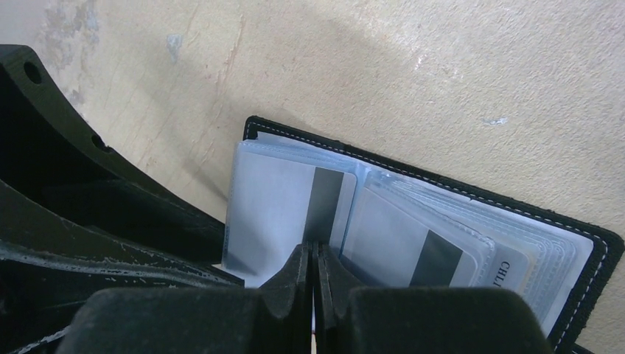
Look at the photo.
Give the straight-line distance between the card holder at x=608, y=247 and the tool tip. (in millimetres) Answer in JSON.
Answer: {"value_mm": 105}
